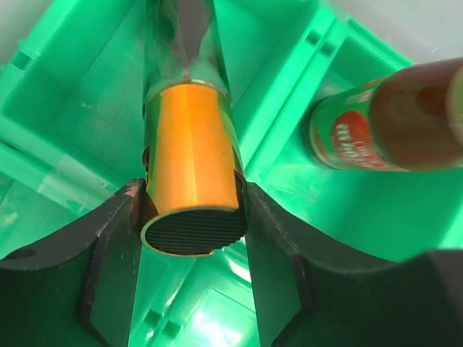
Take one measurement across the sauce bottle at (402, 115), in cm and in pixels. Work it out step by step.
Real size ≈ 4.7 cm
Edge pixels: (397, 72), (409, 169)
Apparent size = √((409 − 397)² + (169 − 72)²) = 98 px
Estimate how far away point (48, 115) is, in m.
0.216
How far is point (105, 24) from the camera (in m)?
0.216
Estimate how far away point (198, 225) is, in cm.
12.7
